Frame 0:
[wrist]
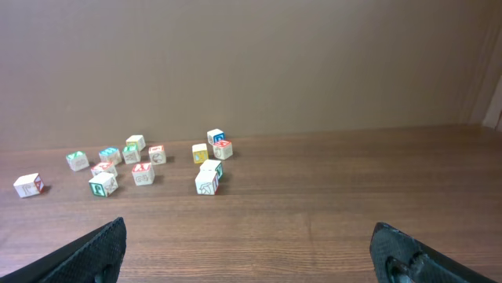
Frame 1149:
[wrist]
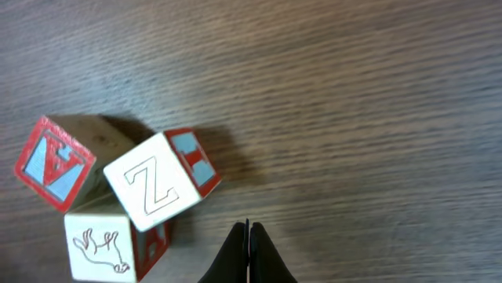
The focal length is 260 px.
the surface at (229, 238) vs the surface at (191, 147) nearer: surface at (229, 238)
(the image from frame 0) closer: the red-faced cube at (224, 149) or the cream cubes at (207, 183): cream cubes
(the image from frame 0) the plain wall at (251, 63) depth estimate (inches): 22.1
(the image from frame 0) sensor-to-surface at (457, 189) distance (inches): 15.4
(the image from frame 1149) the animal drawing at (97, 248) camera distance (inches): 4.1
